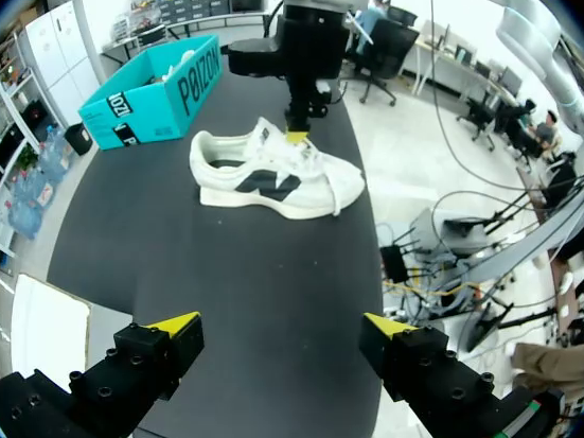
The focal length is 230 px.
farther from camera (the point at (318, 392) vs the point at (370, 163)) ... The point at (370, 163)
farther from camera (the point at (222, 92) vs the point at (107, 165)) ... The point at (222, 92)
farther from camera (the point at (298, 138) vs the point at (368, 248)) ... The point at (368, 248)
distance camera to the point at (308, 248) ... 13.8 in
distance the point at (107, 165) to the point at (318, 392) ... 25.8 in
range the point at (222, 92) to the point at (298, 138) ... 17.3 in
